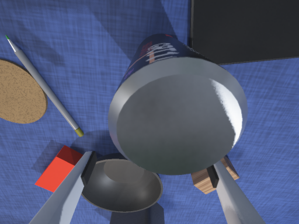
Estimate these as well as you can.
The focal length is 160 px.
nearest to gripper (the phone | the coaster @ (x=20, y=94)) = phone
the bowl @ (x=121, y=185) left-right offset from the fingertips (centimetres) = 5.2 to the left
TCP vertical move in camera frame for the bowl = down
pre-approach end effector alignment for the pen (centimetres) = 12.6 to the left / 2.6 up
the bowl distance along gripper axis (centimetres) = 7.9
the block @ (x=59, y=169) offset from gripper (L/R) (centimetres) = 13.5 to the left
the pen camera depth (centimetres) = 18.3
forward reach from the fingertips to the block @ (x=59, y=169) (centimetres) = 6.1
